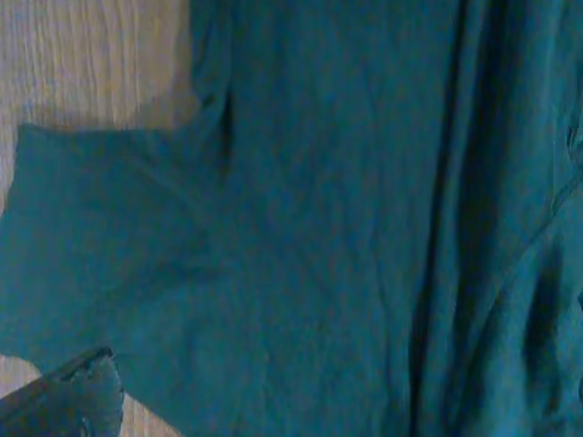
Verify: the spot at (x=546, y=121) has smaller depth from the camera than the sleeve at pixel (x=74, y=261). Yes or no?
Yes.
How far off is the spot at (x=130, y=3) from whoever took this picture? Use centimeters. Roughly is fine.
The camera is 24 centimeters from the spot at (x=130, y=3).
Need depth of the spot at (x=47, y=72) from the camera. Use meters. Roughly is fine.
Around 0.26 meters.
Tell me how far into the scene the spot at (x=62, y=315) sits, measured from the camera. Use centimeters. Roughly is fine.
Close to 28 centimeters.
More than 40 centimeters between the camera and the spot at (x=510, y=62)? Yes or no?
No.
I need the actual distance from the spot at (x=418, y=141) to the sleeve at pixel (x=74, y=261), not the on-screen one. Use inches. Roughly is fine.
Somewhere around 8 inches.
